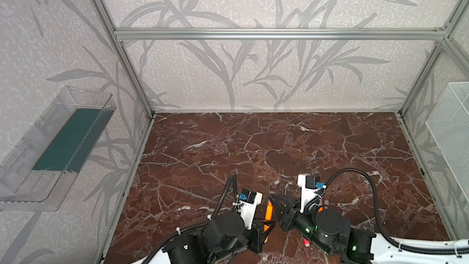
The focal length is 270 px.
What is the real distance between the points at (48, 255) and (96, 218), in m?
0.199
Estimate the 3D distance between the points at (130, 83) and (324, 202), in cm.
90.4
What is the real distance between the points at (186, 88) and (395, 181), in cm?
94.1
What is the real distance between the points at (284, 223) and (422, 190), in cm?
63.1
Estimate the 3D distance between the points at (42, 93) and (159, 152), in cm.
46.9
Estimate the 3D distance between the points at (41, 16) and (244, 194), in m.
0.690
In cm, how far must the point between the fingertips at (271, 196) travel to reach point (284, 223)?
9.5
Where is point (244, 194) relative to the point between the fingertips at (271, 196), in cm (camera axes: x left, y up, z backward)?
6.7, 2.0, 7.0
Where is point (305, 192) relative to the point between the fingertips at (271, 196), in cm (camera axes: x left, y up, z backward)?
-8.2, 2.6, 7.2
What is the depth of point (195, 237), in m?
0.597
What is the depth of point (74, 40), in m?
0.797
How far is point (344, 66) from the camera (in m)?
1.109
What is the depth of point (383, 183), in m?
1.002
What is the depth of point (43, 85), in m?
0.687
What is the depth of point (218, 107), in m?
1.271
